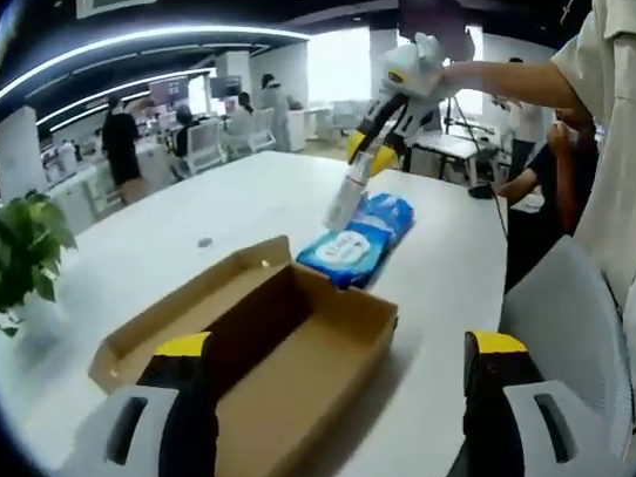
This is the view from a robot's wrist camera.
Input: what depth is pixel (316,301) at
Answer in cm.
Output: 33 centimeters
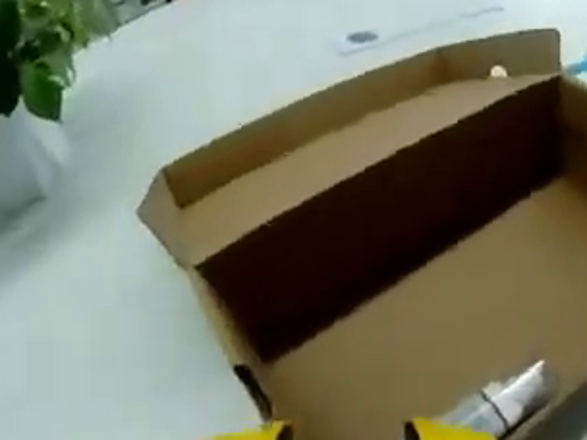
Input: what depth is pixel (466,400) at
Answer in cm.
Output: 18 centimeters
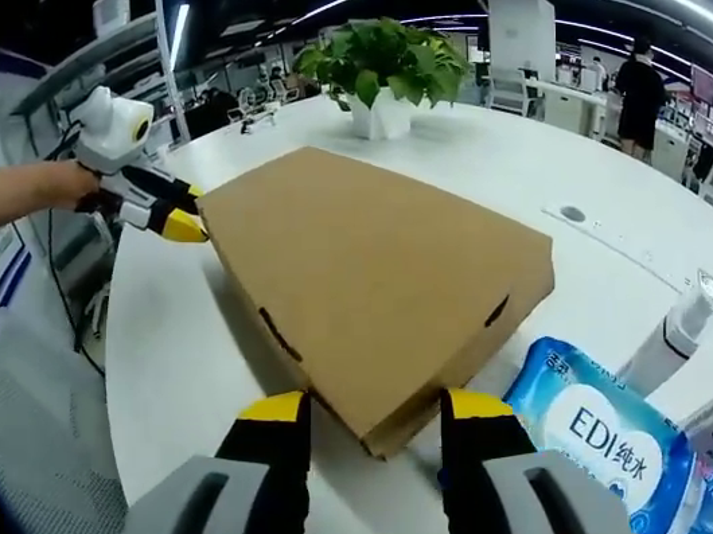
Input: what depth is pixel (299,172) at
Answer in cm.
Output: 27 centimeters
